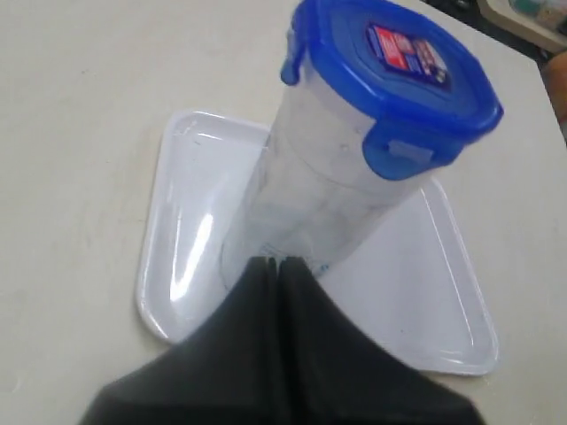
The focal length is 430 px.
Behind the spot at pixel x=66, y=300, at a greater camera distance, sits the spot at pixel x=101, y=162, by 2.5in.
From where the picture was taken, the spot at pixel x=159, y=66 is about 15.1in away.
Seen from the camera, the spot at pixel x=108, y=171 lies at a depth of 11.7in.
